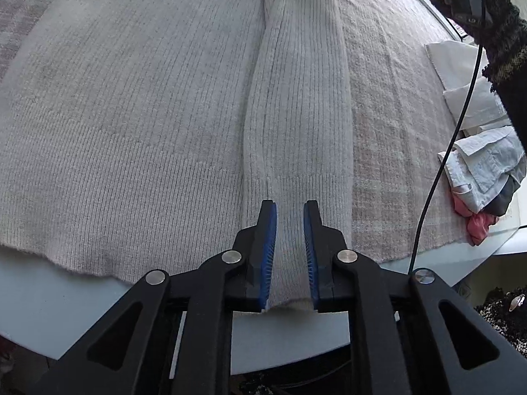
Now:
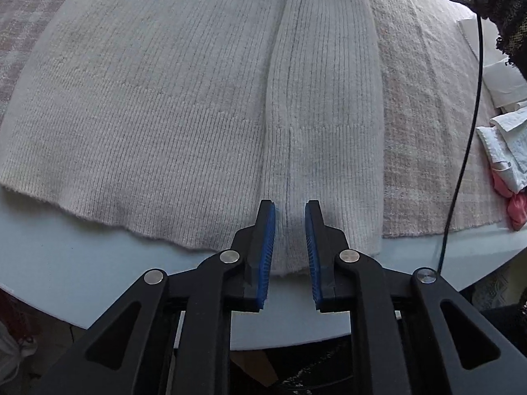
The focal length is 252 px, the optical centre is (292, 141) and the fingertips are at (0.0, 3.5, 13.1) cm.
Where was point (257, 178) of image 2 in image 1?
[236, 226]
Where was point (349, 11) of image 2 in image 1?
[324, 51]
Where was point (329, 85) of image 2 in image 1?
[303, 134]
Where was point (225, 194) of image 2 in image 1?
[207, 242]
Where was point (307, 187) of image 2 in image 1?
[283, 233]
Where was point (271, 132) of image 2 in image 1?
[250, 183]
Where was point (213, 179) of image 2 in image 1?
[195, 229]
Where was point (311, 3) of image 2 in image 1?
[288, 41]
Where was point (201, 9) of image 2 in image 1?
[177, 45]
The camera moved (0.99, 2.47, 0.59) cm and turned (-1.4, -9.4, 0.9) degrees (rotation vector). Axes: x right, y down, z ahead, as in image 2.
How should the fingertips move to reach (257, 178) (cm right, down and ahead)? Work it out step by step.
Match in image 1: (236, 226)
Lens distortion: too large to triangulate
Estimated depth ≈ 13.1 cm
Right of the camera = (x - centre x) × depth / focal length = (257 - 292) × 13.1 / 252 = -1.8 cm
Down from the camera = (y - centre y) × depth / focal length = (178 - 141) × 13.1 / 252 = 1.9 cm
Offset = (right, down, depth) - fingertips = (-1.8, 1.9, 13.1) - (0.0, 3.5, 13.1) = (-1.8, -1.6, 0.0) cm
Between the fingers? maybe
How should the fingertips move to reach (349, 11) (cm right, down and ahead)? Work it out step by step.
Match in image 1: (324, 51)
Lens distortion: too large to triangulate
Estimated depth ≈ 17.6 cm
Right of the camera ≈ 4.5 cm
Down from the camera ≈ -10.2 cm
Offset = (right, down, depth) - fingertips = (4.5, -10.2, 17.6) - (0.0, 3.5, 13.1) = (4.5, -13.7, 4.5) cm
Between the fingers? no
